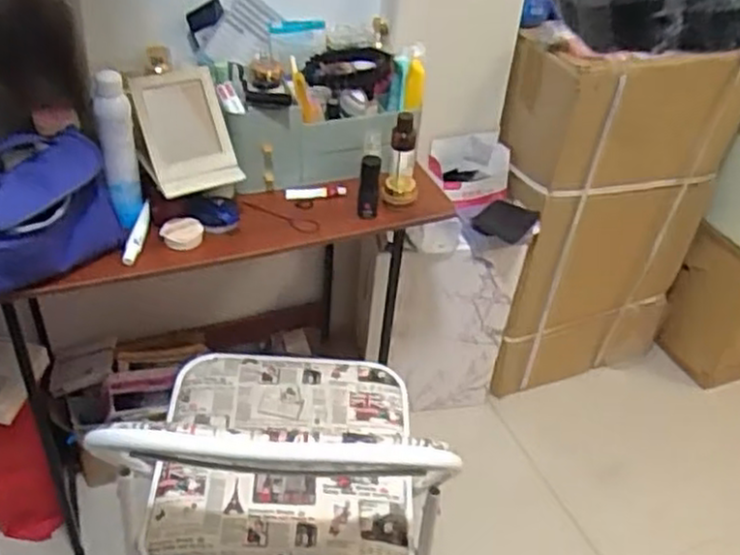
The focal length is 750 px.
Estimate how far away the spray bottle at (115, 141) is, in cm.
104.7
